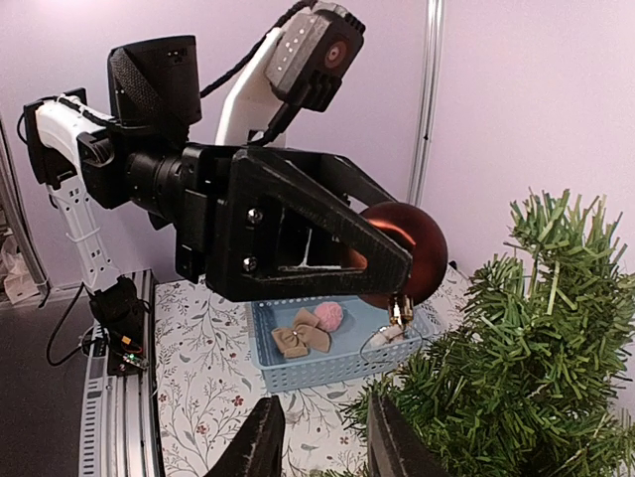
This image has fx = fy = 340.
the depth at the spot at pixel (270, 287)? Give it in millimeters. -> Close to 139 mm.
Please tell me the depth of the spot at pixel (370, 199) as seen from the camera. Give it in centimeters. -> 17.6 cm, roughly.
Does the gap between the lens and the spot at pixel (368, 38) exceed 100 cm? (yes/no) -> No
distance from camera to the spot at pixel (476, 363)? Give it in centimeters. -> Somewhere near 16.6 cm.
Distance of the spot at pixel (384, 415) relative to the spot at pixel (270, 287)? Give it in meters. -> Somewhere around 0.076 m.
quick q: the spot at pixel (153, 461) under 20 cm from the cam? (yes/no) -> No
